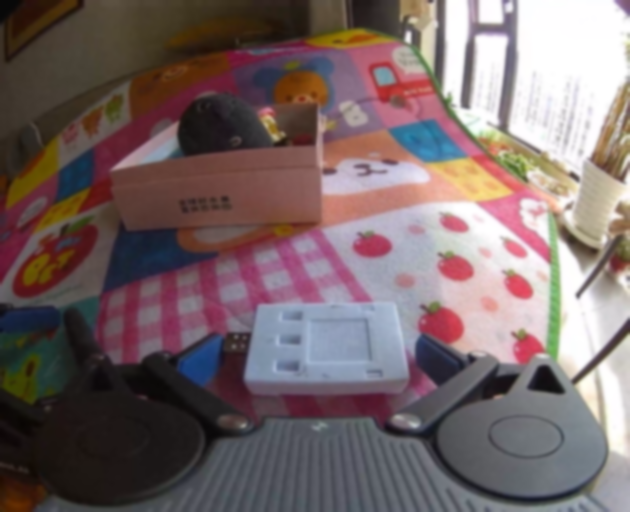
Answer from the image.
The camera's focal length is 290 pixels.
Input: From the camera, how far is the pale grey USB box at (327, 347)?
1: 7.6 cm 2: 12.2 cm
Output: 2: 12.2 cm
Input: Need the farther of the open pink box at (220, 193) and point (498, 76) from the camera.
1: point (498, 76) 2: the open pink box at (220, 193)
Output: 1: point (498, 76)
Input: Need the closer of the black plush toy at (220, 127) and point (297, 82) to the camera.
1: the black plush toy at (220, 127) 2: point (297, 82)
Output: 1: the black plush toy at (220, 127)
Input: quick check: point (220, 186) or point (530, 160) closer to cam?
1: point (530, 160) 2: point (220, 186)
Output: 2: point (220, 186)
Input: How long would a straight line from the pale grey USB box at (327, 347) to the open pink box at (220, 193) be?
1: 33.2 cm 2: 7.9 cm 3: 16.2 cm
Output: 3: 16.2 cm
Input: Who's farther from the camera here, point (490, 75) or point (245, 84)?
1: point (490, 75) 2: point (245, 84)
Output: 1: point (490, 75)
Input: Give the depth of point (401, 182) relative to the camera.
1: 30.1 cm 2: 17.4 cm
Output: 1: 30.1 cm
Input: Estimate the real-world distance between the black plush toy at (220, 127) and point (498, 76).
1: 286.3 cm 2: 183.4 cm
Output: 1: 286.3 cm
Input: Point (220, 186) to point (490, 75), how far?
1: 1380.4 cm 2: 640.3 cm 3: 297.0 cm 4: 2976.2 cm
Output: 3: 297.0 cm
